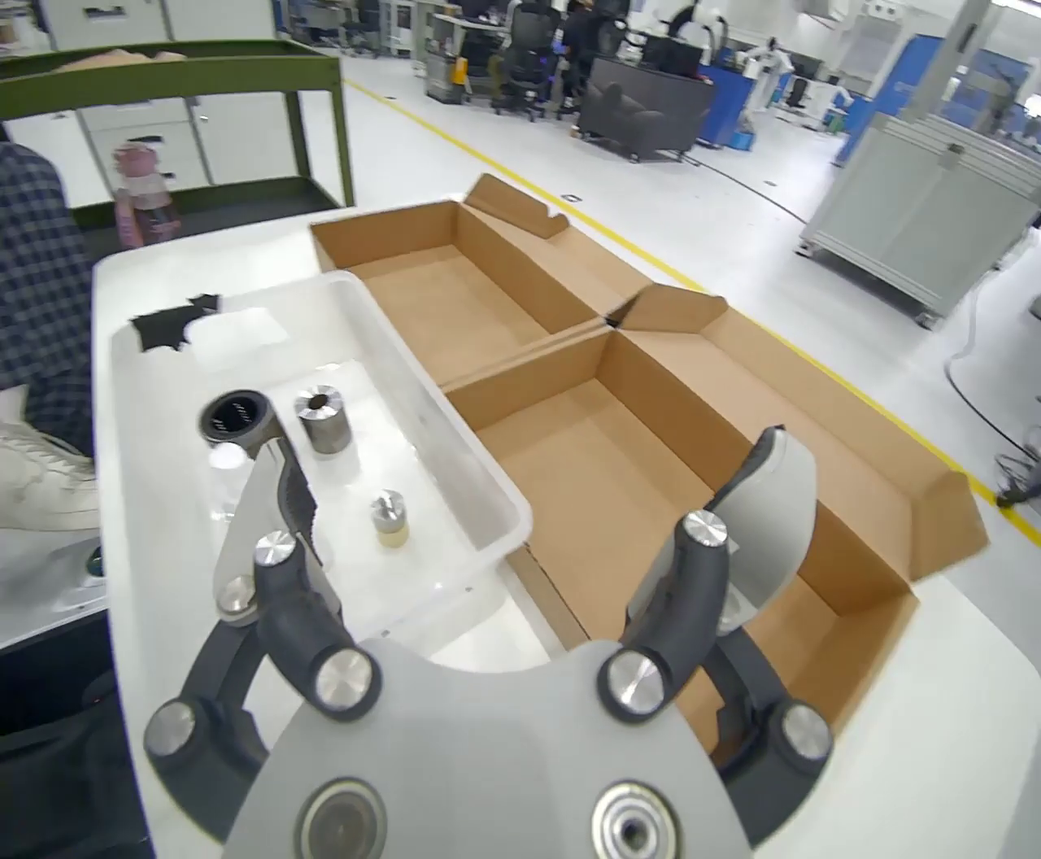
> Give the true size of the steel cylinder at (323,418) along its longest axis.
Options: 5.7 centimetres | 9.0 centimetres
5.7 centimetres
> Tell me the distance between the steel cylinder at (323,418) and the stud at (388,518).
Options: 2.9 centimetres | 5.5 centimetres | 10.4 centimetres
10.4 centimetres
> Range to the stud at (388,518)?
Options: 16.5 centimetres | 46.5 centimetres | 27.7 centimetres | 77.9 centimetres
27.7 centimetres
